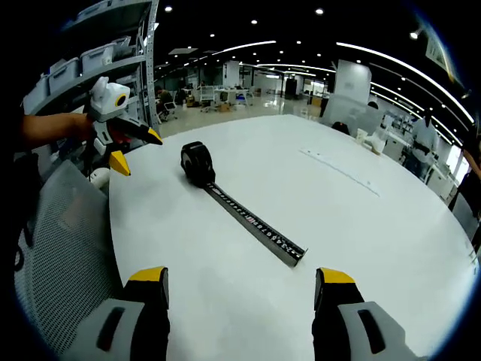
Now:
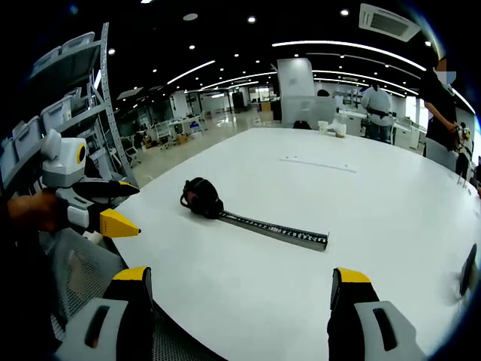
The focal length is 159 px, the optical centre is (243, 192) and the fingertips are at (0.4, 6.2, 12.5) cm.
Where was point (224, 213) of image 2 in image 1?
[212, 185]
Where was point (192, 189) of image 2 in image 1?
[188, 151]
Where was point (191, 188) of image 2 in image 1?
[187, 150]
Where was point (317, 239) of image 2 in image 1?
[291, 251]
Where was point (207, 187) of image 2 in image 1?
[203, 153]
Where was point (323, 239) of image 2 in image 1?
[297, 254]
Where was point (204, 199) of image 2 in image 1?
[196, 165]
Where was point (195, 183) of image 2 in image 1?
[191, 145]
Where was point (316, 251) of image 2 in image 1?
[285, 264]
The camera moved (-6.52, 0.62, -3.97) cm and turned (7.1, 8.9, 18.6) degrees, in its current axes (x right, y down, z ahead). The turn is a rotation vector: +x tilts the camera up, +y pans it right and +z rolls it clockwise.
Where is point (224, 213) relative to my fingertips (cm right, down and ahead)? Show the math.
In image 1: (212, 185)
Lens distortion: small
Corrected for the turn = (212, 185) rotated by (-7.1, -8.9, -18.6) degrees = (188, 219)
Disparity in x = 188 - 224 = -36 px
Pixels from centre = 188 - 243 = -55 px
Depth = (focal length * move right - pixels from centre * move ahead) / disparity = (159 * (-6.52) - (-55) * (-3.97)) / (-36) = (-1036.68 - 218.35) / (-36) = -1255.03 / (-36) = 34.9 cm
Right of the camera ≈ -4.2 cm
Down from the camera ≈ 4.9 cm
Offset = (right, down, depth) - fingertips = (-4.2, 4.9, 34.9) - (0.4, 6.2, 12.5) = (-4.6, -1.3, 22.4) cm
Is that point where the fingertips would close? no
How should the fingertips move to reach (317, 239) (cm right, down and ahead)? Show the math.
In image 1: (291, 251)
Lens distortion: too large to triangulate
Estimated depth ≈ 24.6 cm
Right of the camera ≈ 12.9 cm
Down from the camera ≈ 8.2 cm
Offset = (right, down, depth) - fingertips = (12.9, 8.2, 24.6) - (0.4, 6.2, 12.5) = (12.5, 2.0, 12.1) cm
Is that point where the fingertips would close? no
